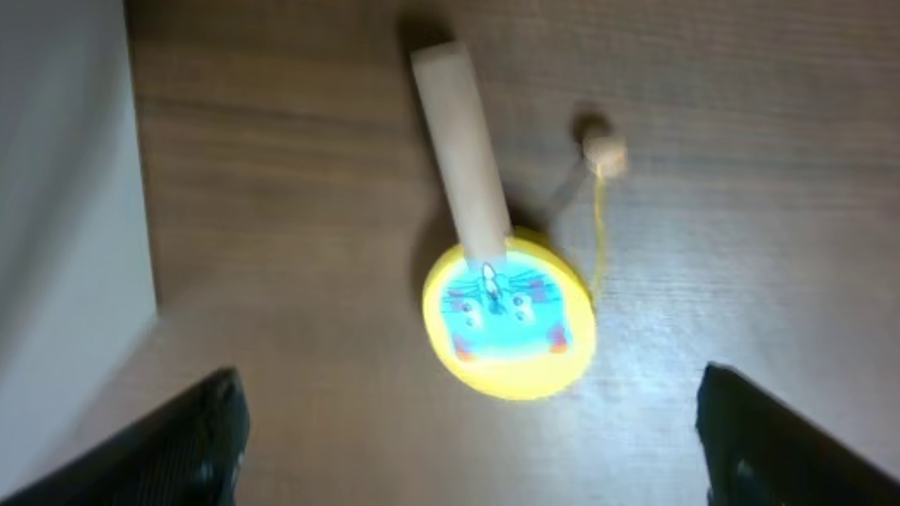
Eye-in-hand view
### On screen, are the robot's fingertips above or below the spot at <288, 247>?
Below

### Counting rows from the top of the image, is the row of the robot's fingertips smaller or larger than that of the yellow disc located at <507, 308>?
Larger

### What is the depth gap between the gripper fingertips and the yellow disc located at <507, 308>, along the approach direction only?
60 mm

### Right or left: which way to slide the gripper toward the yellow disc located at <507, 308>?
Right

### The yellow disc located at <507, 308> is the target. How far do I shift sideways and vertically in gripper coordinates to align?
Right 14 mm and down 24 mm

